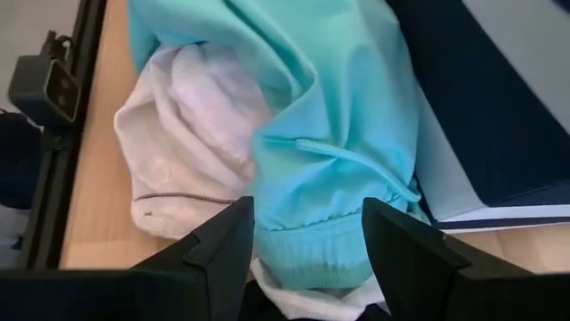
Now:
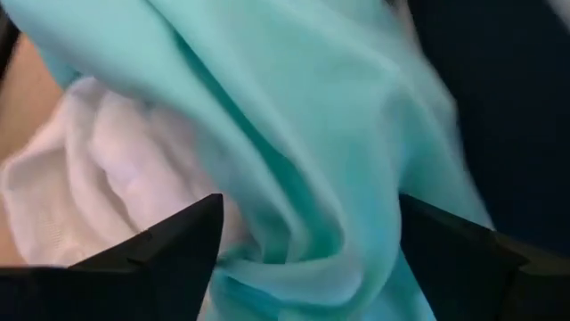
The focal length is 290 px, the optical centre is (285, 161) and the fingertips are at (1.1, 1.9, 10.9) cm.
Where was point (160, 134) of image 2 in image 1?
[214, 74]
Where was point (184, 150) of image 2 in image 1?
[229, 81]
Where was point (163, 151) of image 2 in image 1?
[217, 84]
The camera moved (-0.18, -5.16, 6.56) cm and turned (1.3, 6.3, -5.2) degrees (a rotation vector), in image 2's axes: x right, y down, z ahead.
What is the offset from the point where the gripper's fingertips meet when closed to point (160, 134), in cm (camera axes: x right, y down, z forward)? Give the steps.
In image 1: (214, 74)
Lens distortion: small
With the camera's turn undone = (214, 74) rotated by (-1.3, -6.3, 5.2) degrees = (188, 71)
Parallax in y = 71 - 134 = -63 px
Pixels from centre = 71 - 161 = -90 px
Depth = (focal length · move down - pixels from centre · move ahead) / parallax = (290 · (-5.16) - (-90) · 6.56) / (-63) = (-1496.4 - (-590.4)) / (-63) = -906 / (-63) = 14.4 cm
Right of the camera = (x - centre x) · depth / focal length = (160 - 285) · 14.4 / 290 = -6.2 cm
Down from the camera = (y - centre y) · depth / focal length = (134 - 161) · 14.4 / 290 = -1.3 cm
Offset = (right, down, depth) - fingertips = (-6.2, -1.3, 14.4) - (1.1, 1.9, 10.9) = (-7.3, -3.2, 3.5) cm
Between the fingers? no
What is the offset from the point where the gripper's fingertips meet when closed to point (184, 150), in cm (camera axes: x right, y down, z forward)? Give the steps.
In image 1: (229, 81)
Lens distortion: small
With the camera's turn undone = (229, 81) rotated by (-1.3, -6.3, 5.2) degrees = (203, 80)
Parallax in y = 80 - 150 = -70 px
Pixels from centre = 80 - 161 = -81 px
Depth = (focal length · move down - pixels from centre · move ahead) / parallax = (290 · (-5.16) - (-81) · 6.56) / (-70) = (-1496.4 - (-531.36)) / (-70) = -965.04 / (-70) = 13.8 cm
Right of the camera = (x - centre x) · depth / focal length = (184 - 285) · 13.8 / 290 = -4.8 cm
Down from the camera = (y - centre y) · depth / focal length = (150 - 161) · 13.8 / 290 = -0.5 cm
Offset = (right, down, depth) - fingertips = (-4.8, -0.5, 13.8) - (1.1, 1.9, 10.9) = (-5.9, -2.4, 2.9) cm
Between the fingers? no
